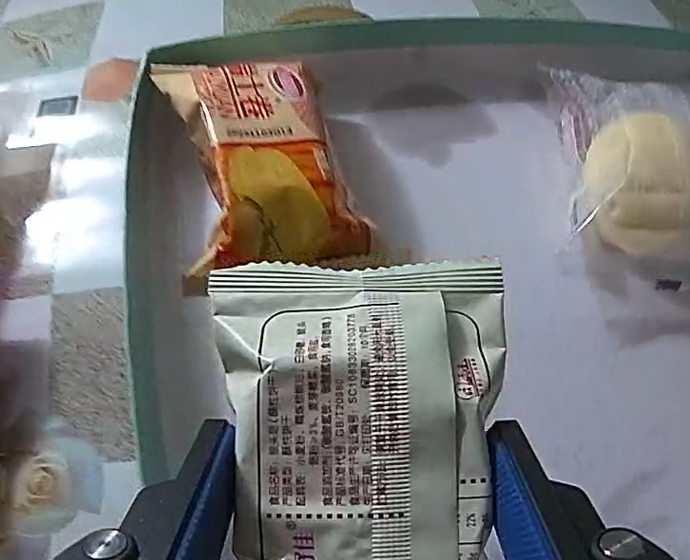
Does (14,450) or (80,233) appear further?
(80,233)

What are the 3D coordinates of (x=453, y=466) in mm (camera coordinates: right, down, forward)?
(21, 37, 109)

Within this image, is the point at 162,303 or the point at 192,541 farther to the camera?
the point at 162,303

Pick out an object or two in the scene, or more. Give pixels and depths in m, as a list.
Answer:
- shallow tray [136, 298]: 0.167 m
- pale green snack pack [359, 440]: 0.110 m
- bun [649, 184]: 0.185 m
- orange pack [269, 165]: 0.171 m

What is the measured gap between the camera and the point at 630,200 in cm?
18.8

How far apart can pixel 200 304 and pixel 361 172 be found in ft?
0.263

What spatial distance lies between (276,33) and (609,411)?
0.625ft

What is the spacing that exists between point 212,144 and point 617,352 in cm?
15.4

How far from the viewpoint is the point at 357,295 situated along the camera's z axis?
0.125 meters

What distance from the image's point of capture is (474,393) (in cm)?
11.6

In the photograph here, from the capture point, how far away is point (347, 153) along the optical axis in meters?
0.227

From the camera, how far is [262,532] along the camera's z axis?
0.105 metres

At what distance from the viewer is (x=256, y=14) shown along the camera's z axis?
0.275 m

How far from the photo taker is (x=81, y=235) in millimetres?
205

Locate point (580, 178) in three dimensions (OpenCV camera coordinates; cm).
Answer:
(9.1, -3.9, 21.2)

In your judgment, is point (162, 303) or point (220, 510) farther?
point (162, 303)

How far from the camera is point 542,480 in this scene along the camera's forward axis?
3.77 inches

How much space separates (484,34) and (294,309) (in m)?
0.181
